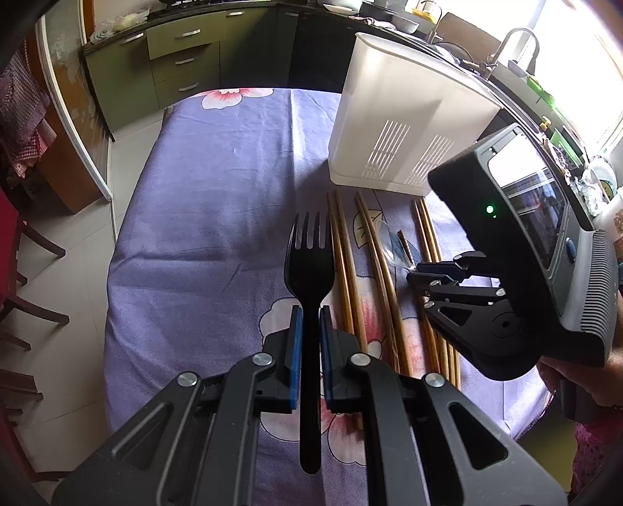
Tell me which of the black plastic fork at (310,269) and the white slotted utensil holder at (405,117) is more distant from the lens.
white slotted utensil holder

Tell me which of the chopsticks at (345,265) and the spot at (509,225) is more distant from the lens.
chopsticks at (345,265)

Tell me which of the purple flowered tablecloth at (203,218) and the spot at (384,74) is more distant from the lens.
purple flowered tablecloth at (203,218)

